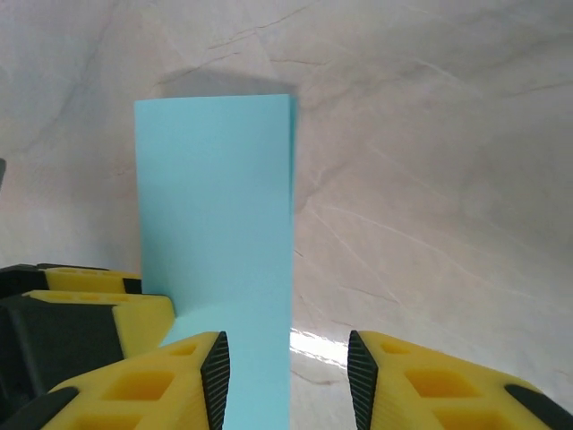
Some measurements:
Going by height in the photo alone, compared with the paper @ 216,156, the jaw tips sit lower.
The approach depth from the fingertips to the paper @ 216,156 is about 10 cm.
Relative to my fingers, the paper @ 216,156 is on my left.
